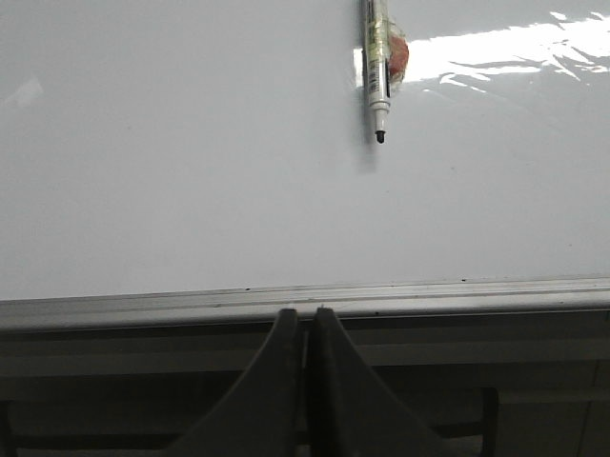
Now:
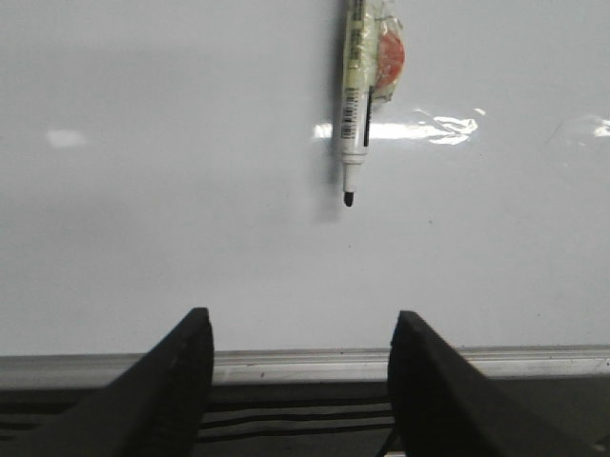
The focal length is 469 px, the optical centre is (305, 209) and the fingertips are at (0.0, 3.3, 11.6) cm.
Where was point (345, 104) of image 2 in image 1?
[370, 71]
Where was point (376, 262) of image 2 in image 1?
[411, 203]
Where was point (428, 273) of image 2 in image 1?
[458, 211]
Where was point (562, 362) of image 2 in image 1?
[607, 288]
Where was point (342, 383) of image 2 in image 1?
[396, 314]
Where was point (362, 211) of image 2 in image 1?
[395, 162]
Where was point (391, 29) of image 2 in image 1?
[395, 33]
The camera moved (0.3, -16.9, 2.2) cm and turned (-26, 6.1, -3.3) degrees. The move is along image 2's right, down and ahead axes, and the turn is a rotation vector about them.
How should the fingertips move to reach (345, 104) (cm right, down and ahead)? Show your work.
Match in image 1: (370, 71)
Lens distortion: small
Corrected for the turn = (370, 71) rotated by (26, -6.1, 3.3) degrees = (348, -211)
Shift in y = -211 - 104 = -315 px
Pixels from centre = -211 - 209 = -420 px
Depth = (focal length × move down - pixels from centre × move ahead) / shift = (469 × (-16.9) - (-420) × 2.2) / (-315) = (-7926.1 - (-924)) / (-315) = -7002.1 / (-315) = 22.2 cm
Right of the camera = (x - centre x) × depth / focal length = (345 - 305) × 22.2 / 469 = 1.9 cm
Down from the camera = (y - centre y) × depth / focal length = (104 - 209) × 22.2 / 469 = -5.0 cm
From the fingertips = (right, down, depth) - fingertips = (1.9, -5.0, 22.2) - (0.0, 3.3, 11.6) = (1.9, -8.3, 10.6) cm
Between the fingers? no
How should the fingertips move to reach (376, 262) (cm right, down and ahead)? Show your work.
Match in image 1: (411, 203)
Lens distortion: small
Corrected for the turn = (411, 203) rotated by (26, -6.1, 3.3) degrees = (375, -19)
Shift in y = -19 - 262 = -281 px
Pixels from centre = -19 - 209 = -228 px
Depth = (focal length × move down - pixels from centre × move ahead) / shift = (469 × (-16.9) - (-228) × 2.2) / (-281) = (-7926.1 - (-501.6)) / (-281) = -7424.5 / (-281) = 26.4 cm
Right of the camera = (x - centre x) × depth / focal length = (376 - 305) × 26.4 / 469 = 4.0 cm
Down from the camera = (y - centre y) × depth / focal length = (262 - 209) × 26.4 / 469 = 3.0 cm
From the fingertips = (right, down, depth) - fingertips = (4.0, 3.0, 26.4) - (0.0, 3.3, 11.6) = (4.0, -0.3, 14.8) cm
Between the fingers? no
